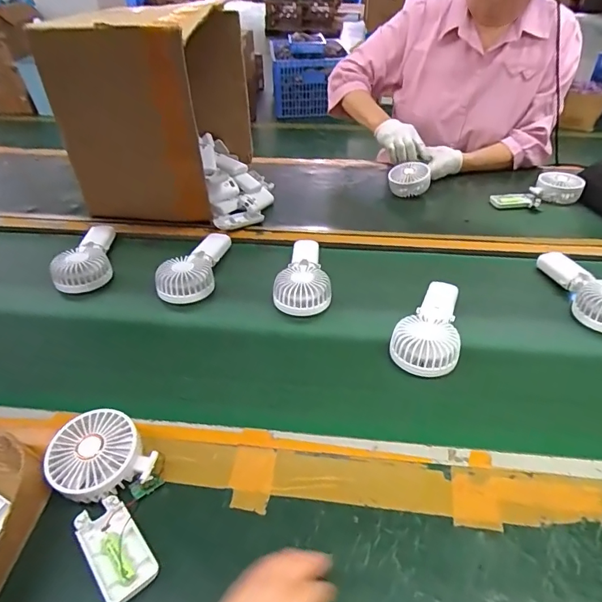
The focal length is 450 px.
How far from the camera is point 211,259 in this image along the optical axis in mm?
744

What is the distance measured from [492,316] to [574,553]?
32.7 centimetres

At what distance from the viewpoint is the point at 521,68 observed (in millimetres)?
981

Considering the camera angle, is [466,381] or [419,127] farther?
[419,127]

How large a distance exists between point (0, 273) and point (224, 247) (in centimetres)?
45.5

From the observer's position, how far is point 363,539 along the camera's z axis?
42.0 centimetres

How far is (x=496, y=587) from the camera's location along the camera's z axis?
38.3 centimetres

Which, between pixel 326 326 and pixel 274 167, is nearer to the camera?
pixel 326 326

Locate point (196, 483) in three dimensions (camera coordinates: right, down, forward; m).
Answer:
(-0.109, 0.190, 0.468)

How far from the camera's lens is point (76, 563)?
0.401 metres

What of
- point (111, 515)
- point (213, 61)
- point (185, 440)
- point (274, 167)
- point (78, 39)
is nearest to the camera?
point (111, 515)

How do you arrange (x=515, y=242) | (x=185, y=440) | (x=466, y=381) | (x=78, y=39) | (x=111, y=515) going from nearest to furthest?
(x=111, y=515), (x=185, y=440), (x=466, y=381), (x=78, y=39), (x=515, y=242)

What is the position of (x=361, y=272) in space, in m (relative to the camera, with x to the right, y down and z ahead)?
(0.096, -0.046, 0.706)

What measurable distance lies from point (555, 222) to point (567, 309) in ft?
0.909

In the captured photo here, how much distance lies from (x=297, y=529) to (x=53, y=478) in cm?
24.1

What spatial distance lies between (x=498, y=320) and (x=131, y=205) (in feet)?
2.303

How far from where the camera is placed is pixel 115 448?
0.460m

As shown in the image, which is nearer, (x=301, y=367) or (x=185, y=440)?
(x=185, y=440)

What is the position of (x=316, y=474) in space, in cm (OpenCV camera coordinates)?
(1.7, 18.0, 46.3)

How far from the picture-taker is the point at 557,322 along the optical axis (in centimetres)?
64.3

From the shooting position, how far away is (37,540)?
1.397ft

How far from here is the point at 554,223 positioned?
0.854m

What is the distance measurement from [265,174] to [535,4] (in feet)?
2.235
